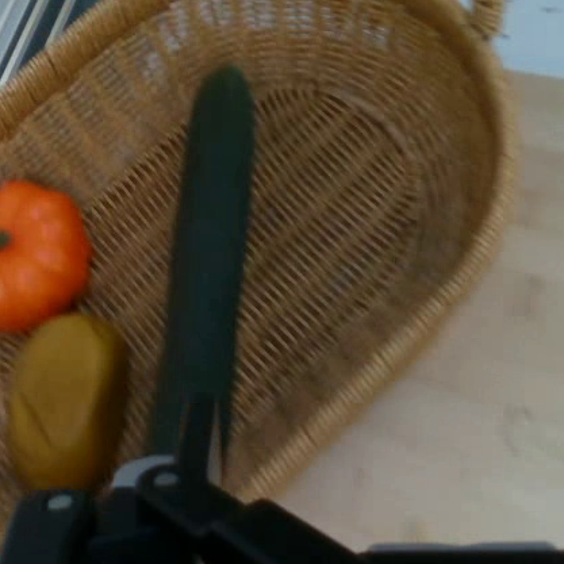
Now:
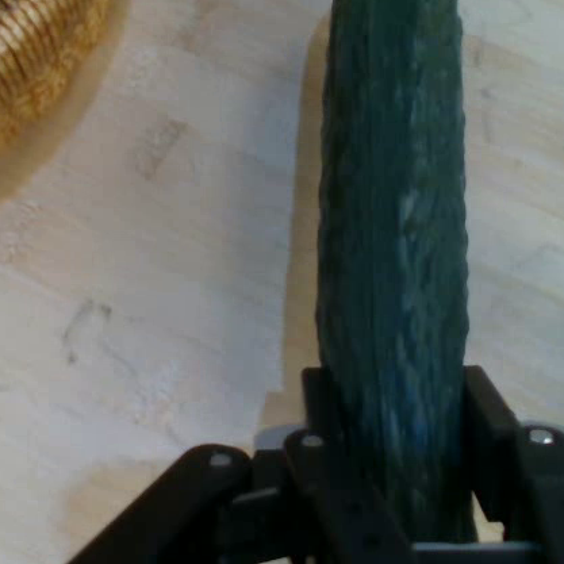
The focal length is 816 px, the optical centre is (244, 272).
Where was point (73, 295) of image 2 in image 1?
[500, 406]
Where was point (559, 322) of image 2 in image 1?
out of view
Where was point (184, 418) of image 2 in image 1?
out of view
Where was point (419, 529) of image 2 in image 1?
out of view
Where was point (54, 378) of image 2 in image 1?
[505, 463]
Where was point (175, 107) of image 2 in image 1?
[531, 270]
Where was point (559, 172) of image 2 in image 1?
out of view
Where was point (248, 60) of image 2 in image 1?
out of view
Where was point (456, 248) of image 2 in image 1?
out of view
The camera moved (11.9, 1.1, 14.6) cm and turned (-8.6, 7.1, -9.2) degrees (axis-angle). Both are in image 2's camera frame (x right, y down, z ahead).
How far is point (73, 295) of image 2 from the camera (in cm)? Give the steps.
In image 1: (500, 406)
Lens distortion: small
With the camera's turn undone = (500, 406) rotated by (8.6, -7.1, 9.2) degrees = (376, 310)
Shift in x = 376 - 73 = 303 px
Pixels from centre = 376 - 244 = 132 px
Depth = (focal length * move right - pixels from centre * move ahead) / shift = (816 * 11.9 - 132 * 14.6) / 303 = (9710.4 - 1927.2) / 303 = 7783.2 / 303 = 25.7 cm
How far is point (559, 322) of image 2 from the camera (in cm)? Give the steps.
In image 1: out of view, so can't triangulate
Estimated depth ~ 24.2 cm
